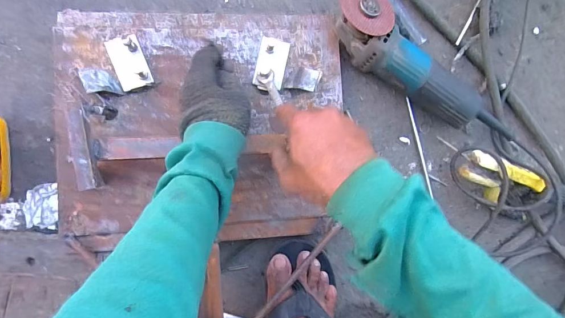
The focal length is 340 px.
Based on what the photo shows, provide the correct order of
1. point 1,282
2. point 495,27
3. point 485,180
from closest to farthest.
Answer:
point 1,282, point 485,180, point 495,27

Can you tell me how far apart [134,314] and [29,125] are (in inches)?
14.11

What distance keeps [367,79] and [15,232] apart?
0.527 metres

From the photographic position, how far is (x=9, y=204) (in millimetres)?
449

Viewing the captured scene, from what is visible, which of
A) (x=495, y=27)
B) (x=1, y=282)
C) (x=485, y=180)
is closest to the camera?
(x=1, y=282)

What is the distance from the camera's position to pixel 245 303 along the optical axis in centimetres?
50.3

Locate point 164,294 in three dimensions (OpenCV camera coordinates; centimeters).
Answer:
(-8.4, 9.6, 24.8)

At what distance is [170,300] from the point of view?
0.818ft

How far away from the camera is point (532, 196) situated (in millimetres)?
516

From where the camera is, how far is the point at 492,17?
519mm

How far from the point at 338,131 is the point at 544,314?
0.201m

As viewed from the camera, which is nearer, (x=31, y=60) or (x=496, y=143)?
(x=31, y=60)

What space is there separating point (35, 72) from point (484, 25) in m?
0.652

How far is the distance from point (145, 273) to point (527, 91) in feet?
2.076

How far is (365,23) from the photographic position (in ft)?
1.422

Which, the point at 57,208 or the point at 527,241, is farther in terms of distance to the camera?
the point at 527,241

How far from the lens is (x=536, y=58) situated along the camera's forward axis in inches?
22.20

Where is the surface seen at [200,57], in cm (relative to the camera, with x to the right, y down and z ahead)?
(-9.5, -11.8, 39.0)

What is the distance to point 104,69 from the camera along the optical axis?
0.431 meters

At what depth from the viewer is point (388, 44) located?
45.1 centimetres

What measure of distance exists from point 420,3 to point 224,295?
53.7cm

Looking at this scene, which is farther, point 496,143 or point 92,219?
point 496,143

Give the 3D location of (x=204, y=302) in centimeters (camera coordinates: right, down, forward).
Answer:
(-10.1, 18.5, 45.0)
